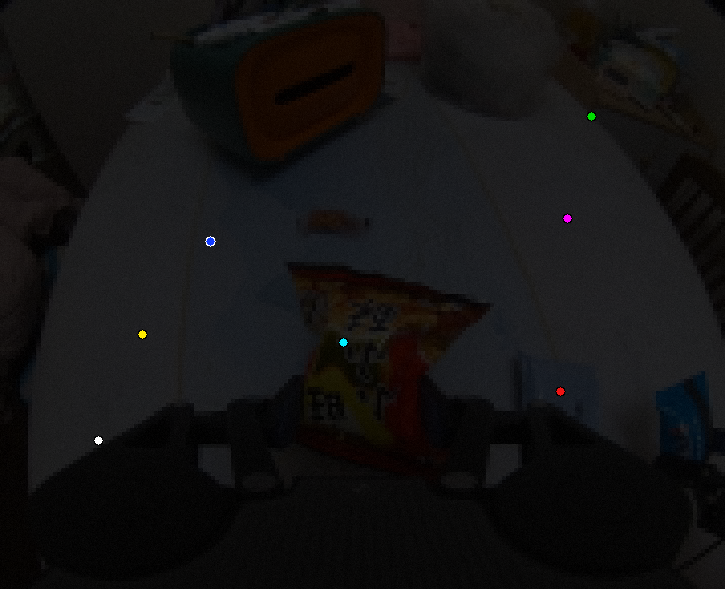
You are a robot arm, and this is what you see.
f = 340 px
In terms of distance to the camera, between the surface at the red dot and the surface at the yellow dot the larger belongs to the surface at the yellow dot.
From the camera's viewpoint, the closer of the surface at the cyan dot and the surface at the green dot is the surface at the cyan dot.
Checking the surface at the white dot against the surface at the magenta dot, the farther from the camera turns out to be the surface at the magenta dot.
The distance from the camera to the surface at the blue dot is twenty-eight centimetres.
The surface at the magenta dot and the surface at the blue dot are thirty-six centimetres apart.
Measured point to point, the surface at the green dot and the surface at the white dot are eighty-one centimetres apart.
